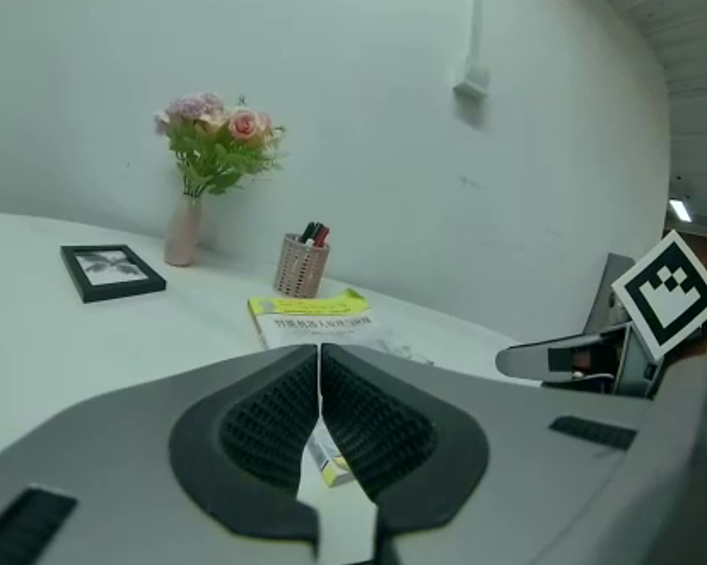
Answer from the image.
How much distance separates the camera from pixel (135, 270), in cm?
30.3 cm.
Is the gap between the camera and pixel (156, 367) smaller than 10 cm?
No.
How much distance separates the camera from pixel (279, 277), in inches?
17.2 in.
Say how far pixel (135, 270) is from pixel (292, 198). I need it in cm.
34.4 cm.
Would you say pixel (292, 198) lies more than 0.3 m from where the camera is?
Yes.
